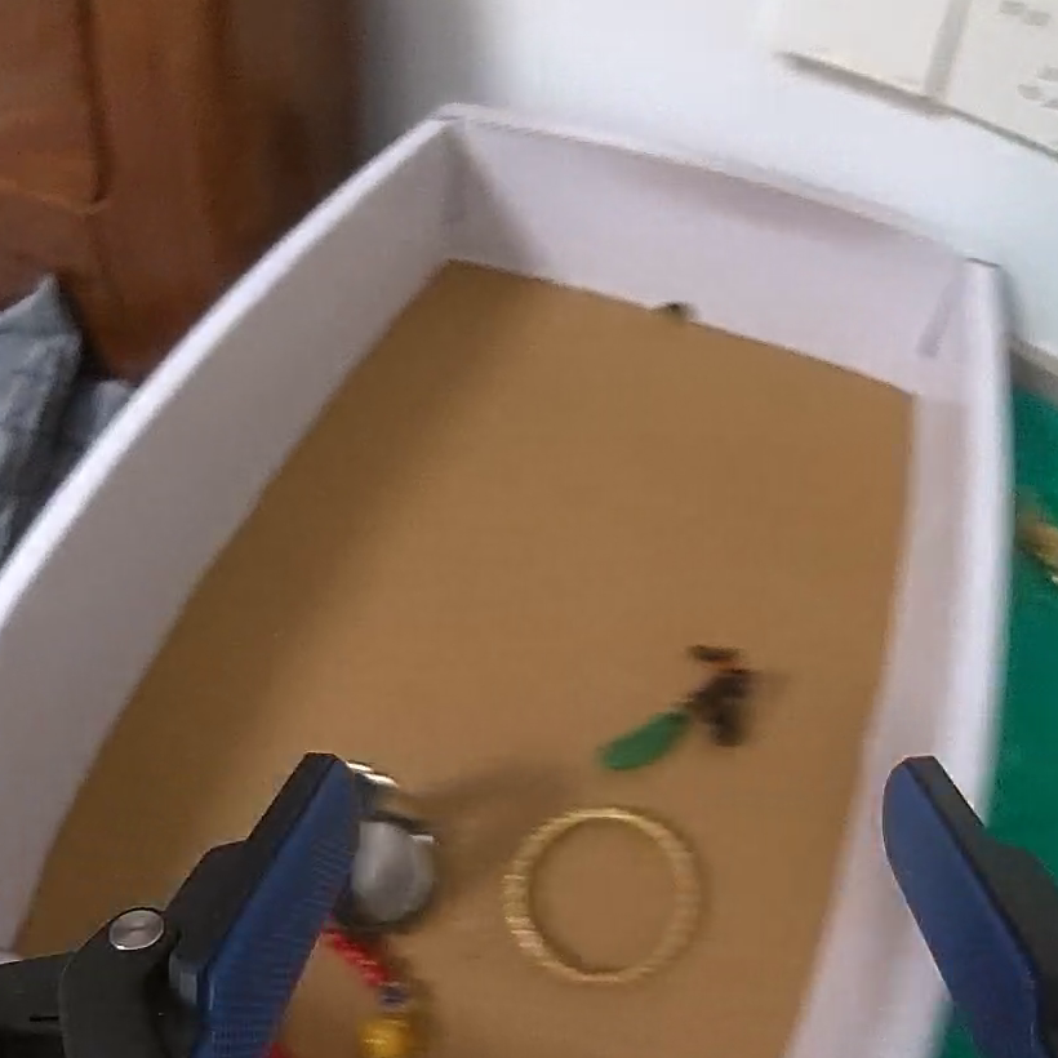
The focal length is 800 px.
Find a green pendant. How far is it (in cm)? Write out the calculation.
Pixel: (656, 739)
Edge pixels: (605, 766), (688, 720)
Apparent size = sqrt((688 - 605)^2 + (766 - 720)^2) = 95 px
Real size ≈ 3.8 cm
Depth = focal length * real size / apparent size = 800 * 3.8 / 95 = 32.0 cm
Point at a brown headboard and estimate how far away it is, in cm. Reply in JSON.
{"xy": [81, 58], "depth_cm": 33.7}
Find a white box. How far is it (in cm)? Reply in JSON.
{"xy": [382, 227], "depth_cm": 37.0}
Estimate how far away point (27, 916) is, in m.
0.23
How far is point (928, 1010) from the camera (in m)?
0.17
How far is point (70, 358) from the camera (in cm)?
54.5
